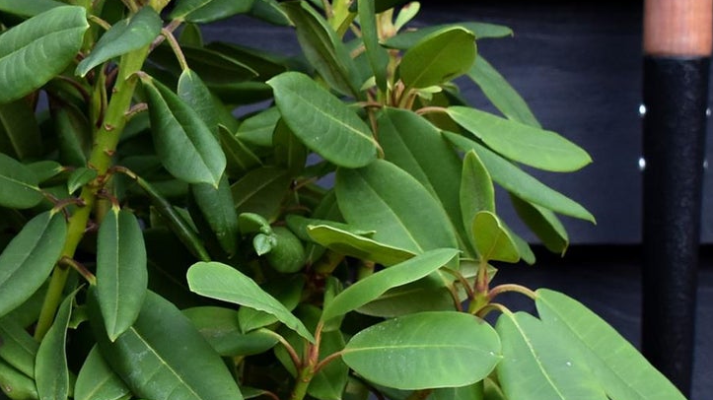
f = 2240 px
depth reading for the green stem at (96, 183): 42.2 in
